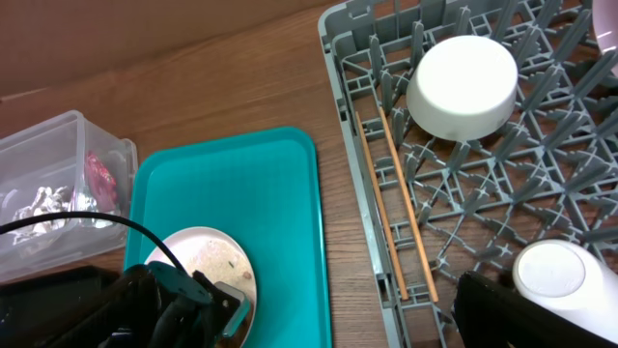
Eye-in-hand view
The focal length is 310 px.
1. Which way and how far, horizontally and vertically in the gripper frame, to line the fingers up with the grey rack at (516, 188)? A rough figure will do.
24 centimetres right, then 9 centimetres down.
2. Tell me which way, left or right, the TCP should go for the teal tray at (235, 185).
Left.
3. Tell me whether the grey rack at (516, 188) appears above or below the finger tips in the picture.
Above.
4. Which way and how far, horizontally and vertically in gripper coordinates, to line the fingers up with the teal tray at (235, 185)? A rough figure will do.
11 centimetres left, then 14 centimetres down.
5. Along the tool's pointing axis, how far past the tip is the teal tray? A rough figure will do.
35 centimetres.
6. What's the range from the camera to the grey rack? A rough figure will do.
36 centimetres.
